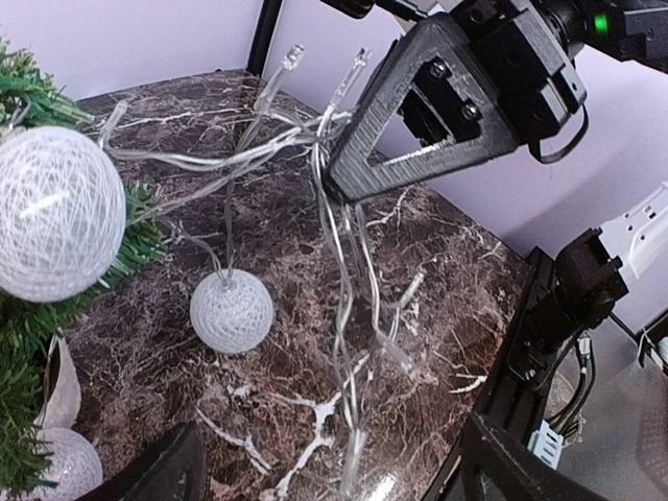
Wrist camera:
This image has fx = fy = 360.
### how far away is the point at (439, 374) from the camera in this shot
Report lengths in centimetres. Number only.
32.6

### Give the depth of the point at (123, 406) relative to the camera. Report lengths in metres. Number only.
0.219

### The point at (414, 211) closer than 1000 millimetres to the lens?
yes

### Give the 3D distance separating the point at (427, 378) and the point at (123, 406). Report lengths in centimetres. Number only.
26.7

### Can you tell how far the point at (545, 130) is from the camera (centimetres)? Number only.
11.8

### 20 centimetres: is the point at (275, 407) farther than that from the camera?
yes

